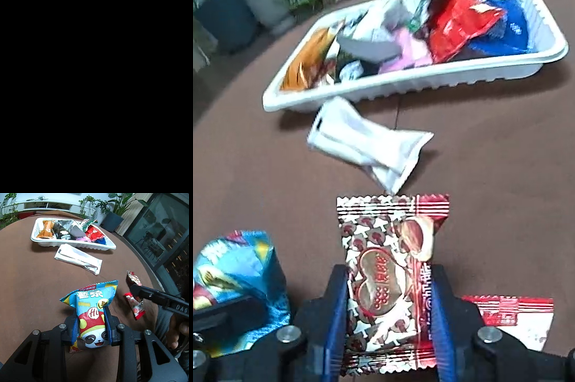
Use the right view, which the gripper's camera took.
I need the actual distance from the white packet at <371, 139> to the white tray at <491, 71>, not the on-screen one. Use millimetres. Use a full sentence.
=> The white packet at <371, 139> and the white tray at <491, 71> sit about 108 mm from each other.
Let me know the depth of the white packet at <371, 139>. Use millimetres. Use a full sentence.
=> Looking through the camera, the white packet at <371, 139> is about 227 mm away.
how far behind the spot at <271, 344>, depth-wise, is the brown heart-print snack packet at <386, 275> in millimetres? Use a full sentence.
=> The depth gap between the spot at <271, 344> and the farther brown heart-print snack packet at <386, 275> is 40 mm.
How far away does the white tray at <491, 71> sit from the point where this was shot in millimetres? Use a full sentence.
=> The white tray at <491, 71> is at a depth of 226 mm.
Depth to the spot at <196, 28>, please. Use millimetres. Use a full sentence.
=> The depth at the spot at <196, 28> is 2316 mm.
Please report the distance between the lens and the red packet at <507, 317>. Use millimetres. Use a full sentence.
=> The picture puts the red packet at <507, 317> at a depth of 120 mm.
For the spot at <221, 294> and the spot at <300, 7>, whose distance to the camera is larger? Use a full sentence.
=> Of the spot at <221, 294> and the spot at <300, 7>, the camera is farther from the spot at <300, 7>.
